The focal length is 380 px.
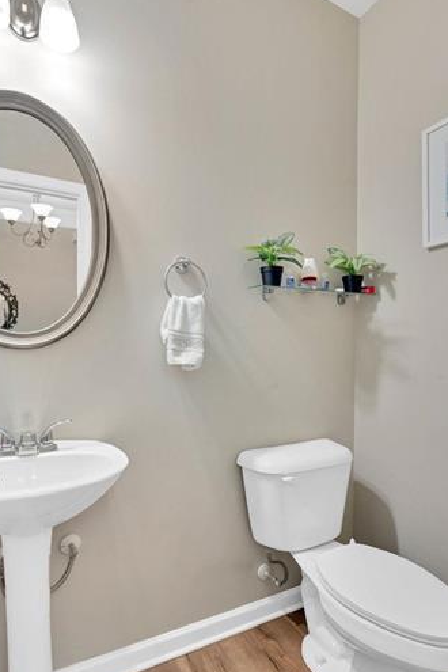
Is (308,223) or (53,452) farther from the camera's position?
(308,223)

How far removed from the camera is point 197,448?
1.43m

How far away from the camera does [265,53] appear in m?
1.63

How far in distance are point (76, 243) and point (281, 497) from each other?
1141 mm

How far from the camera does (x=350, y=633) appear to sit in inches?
41.2

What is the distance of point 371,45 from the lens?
1.84 meters

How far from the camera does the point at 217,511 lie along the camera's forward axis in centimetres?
146

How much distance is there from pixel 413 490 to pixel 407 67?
1763mm

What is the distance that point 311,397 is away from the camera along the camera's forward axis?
1701mm

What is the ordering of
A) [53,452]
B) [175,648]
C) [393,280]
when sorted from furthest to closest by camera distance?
1. [393,280]
2. [175,648]
3. [53,452]

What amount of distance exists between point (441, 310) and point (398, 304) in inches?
7.7

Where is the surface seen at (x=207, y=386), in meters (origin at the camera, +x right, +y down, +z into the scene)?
(-0.07, 0.20, 1.45)

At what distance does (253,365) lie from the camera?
1.56 metres

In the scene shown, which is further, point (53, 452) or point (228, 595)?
point (228, 595)

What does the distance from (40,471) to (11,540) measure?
0.18 m

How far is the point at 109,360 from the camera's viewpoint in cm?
127

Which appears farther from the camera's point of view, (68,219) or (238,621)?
(238,621)

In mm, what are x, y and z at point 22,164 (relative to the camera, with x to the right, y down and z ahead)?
(-628, -529, 1188)

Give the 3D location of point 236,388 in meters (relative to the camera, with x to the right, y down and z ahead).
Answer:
(0.05, 0.22, 1.52)

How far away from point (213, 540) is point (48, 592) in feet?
2.11

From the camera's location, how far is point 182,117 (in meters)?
1.44

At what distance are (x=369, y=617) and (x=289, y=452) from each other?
1.88 feet

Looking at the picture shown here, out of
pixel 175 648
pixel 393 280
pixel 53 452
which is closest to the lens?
pixel 53 452
